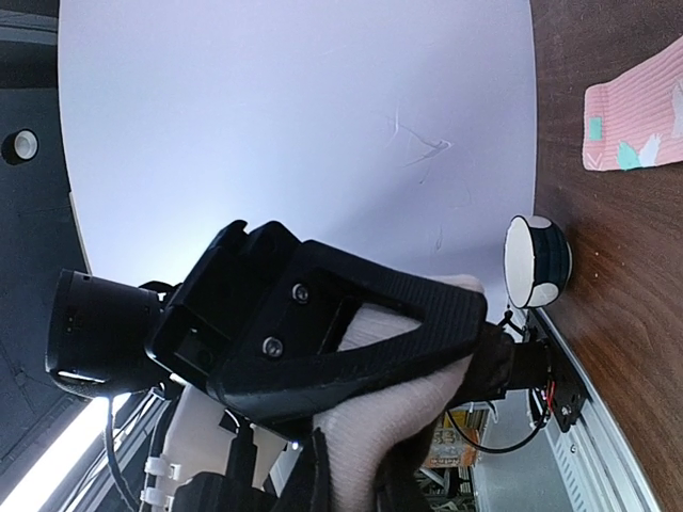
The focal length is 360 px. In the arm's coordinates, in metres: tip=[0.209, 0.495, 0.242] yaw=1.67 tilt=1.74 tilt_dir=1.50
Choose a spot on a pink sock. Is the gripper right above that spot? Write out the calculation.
Pink sock: at (634, 111)
Spot straight below the gripper: right of the image
Error right in the image: about 0.201 m (measured in the arm's xy plane; from this camera angle, the point appears left of the landing spot)
Error up in the image: about -0.131 m
Image right, in the arm's axes = (cos(yaw), sin(yaw)) = (cos(1.67), sin(1.67)) = (-0.099, 0.995)
Image up, in the arm's axes = (-sin(yaw), cos(yaw)) = (-0.995, -0.099)
Move = error right * image right + error up * image up = 0.201 * (-0.099, 0.995) + (-0.131) * (-0.995, -0.099) = (0.110, 0.213) m
Goal = tip + move = (0.209, 0.495) + (0.110, 0.213) = (0.319, 0.708) m
Distance to move = sqrt(0.110^2 + 0.213^2) = 0.240 m
Lined up (within 0.02 m)? 0.240 >= 0.02, so no
